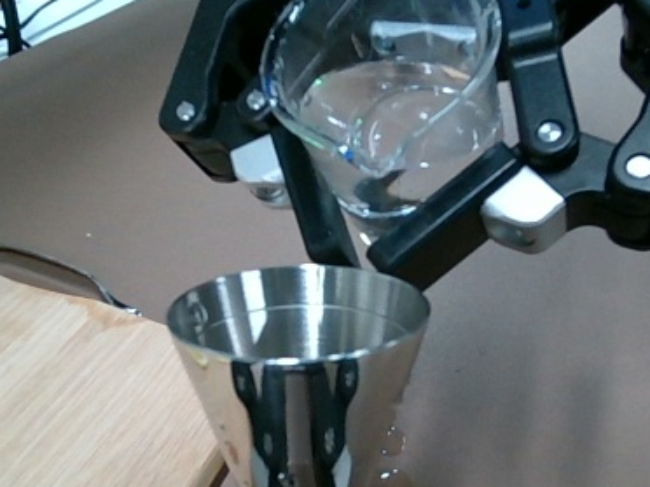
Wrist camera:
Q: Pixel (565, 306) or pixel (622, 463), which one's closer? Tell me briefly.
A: The nearer one is pixel (622, 463).
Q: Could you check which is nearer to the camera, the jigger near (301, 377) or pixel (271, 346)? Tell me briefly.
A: The nearer one is the jigger near (301, 377).
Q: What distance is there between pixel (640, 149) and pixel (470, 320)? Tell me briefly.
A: I'd say 185 millimetres.
